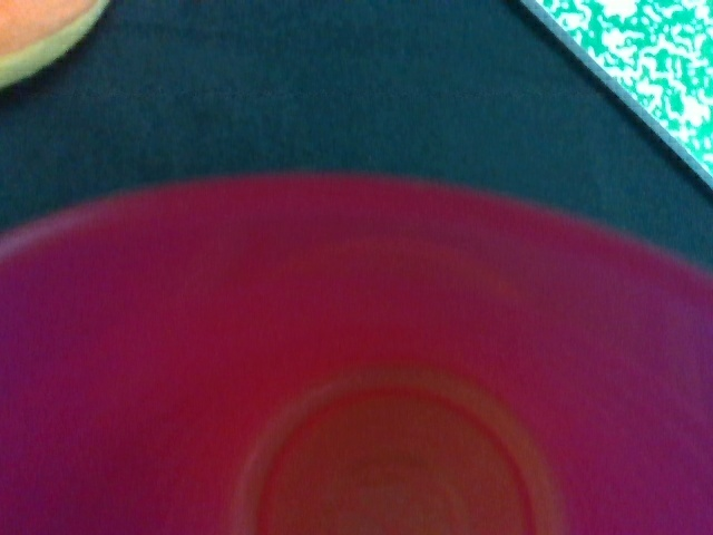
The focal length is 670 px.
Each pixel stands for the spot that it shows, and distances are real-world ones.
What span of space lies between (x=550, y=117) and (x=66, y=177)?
156mm

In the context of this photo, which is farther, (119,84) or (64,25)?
(119,84)

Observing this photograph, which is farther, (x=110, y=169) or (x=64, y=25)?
(x=110, y=169)

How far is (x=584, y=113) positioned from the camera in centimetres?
21.6

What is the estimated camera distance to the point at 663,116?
0.21 metres

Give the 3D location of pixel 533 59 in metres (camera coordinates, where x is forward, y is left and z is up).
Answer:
(0.216, -0.055, 0.066)

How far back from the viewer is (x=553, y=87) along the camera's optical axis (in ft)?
0.71

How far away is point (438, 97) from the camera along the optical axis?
21.7 cm

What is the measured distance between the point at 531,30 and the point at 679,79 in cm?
4.7

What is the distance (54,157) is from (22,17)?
68 millimetres

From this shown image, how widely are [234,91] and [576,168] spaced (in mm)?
112

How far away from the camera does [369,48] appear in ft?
0.71

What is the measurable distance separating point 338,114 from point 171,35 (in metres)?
0.06

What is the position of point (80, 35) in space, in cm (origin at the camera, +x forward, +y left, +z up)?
(18.3, 7.4, 6.3)

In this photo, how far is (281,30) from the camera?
218mm

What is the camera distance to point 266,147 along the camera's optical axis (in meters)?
0.22

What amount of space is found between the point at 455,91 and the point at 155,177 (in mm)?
100

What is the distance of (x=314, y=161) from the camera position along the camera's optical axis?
0.714 feet

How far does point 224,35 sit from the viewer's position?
8.59 inches

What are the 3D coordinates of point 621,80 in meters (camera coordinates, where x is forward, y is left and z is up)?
(0.209, -0.081, 0.058)

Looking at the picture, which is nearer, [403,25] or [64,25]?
[64,25]
